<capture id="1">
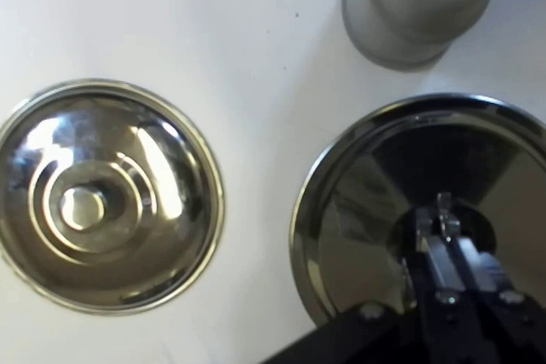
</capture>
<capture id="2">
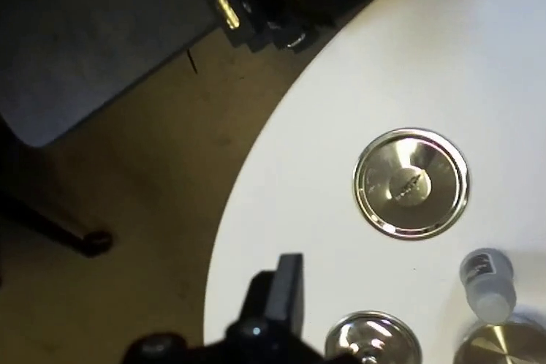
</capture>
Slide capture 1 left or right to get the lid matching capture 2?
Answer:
right
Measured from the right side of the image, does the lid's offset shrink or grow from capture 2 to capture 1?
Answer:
grow
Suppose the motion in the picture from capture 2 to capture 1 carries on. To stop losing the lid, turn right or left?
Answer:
left
